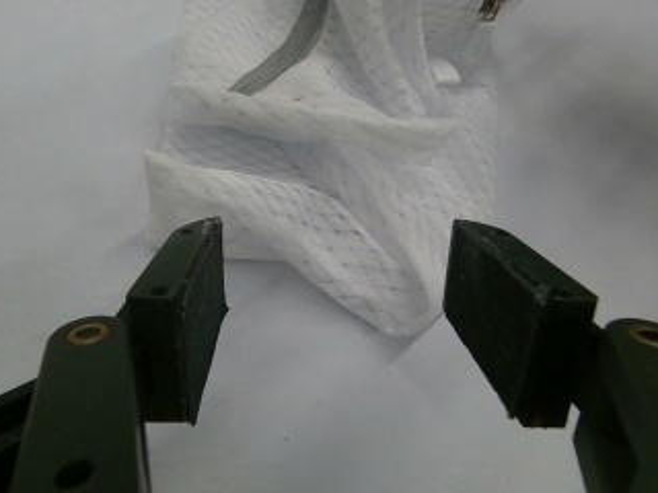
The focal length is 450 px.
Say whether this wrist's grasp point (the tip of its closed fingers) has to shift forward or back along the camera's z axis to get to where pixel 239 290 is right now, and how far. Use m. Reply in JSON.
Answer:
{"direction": "forward", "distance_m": 0.042}

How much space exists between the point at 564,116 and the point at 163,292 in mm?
277

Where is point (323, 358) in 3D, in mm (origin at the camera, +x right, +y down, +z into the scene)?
(-2, 39, 155)

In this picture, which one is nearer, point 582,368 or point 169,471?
point 582,368

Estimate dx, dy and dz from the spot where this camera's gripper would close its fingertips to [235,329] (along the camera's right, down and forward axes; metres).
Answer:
(-0.032, 0.026, 0.036)

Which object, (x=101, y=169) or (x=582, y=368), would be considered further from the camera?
(x=101, y=169)

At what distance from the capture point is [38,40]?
164 millimetres

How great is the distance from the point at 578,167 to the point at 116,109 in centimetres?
24.0

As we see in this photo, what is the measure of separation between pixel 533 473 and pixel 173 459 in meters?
0.130

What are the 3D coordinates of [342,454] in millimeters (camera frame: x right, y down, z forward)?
(4, 68, 145)

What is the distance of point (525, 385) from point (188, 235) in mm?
68

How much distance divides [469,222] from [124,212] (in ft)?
0.371

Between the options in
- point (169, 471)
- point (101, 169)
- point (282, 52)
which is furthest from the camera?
point (282, 52)

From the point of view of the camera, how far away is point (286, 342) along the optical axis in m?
0.153

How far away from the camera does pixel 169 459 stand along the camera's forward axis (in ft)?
0.411

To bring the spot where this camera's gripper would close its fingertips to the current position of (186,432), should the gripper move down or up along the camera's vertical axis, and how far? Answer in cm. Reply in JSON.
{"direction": "down", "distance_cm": 5.4}

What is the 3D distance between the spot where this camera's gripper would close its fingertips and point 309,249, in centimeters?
4.3

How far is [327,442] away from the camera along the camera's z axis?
0.475ft

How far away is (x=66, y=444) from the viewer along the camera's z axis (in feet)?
0.156

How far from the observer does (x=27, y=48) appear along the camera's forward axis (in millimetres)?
161

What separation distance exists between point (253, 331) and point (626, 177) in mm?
241

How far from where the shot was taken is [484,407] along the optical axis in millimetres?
173

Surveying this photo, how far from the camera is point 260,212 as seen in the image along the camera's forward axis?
0.454ft

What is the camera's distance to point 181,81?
16.9 cm

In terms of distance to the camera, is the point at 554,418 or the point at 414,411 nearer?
the point at 554,418

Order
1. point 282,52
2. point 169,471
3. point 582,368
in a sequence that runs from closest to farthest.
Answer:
point 582,368 → point 169,471 → point 282,52

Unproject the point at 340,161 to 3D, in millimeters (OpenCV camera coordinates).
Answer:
(4, -32, 166)
